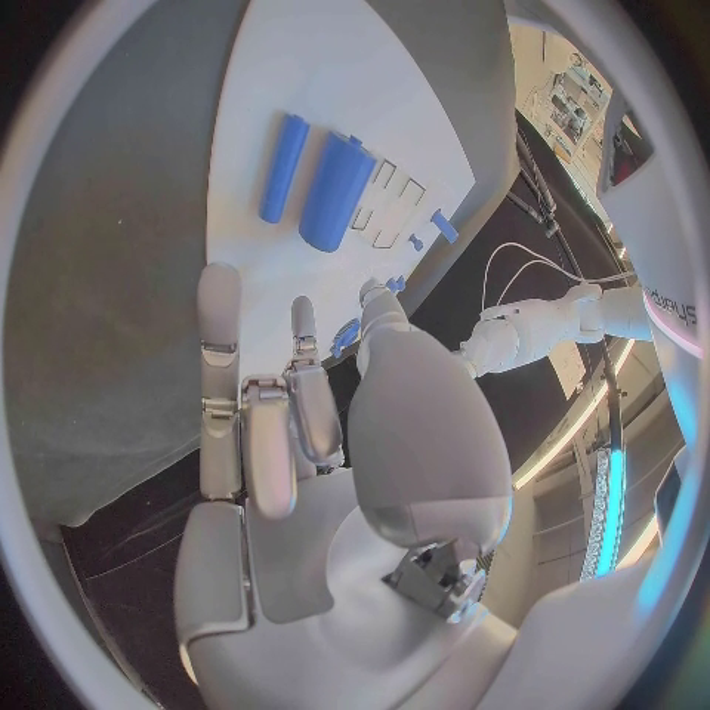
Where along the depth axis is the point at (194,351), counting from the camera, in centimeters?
That's 15.2 centimeters.

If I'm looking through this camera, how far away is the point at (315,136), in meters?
Its depth is about 0.089 meters.

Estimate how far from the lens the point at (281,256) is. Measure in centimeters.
14.5 centimeters, roughly.

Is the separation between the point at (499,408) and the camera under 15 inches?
No.

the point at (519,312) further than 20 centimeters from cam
Yes.

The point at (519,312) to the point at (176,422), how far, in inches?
Close to 24.0 inches.

